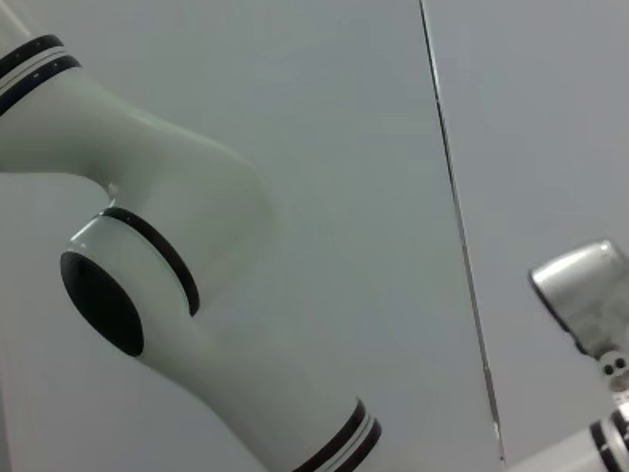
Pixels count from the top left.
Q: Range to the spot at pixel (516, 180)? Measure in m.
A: 0.804m
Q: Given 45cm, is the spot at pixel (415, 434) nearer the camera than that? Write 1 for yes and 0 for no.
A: 0
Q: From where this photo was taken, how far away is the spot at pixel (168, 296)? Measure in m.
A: 0.509m
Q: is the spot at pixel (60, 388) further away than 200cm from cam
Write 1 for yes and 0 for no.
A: 0
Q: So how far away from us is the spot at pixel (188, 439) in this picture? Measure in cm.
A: 79.8cm
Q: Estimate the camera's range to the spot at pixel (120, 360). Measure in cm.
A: 80.5cm
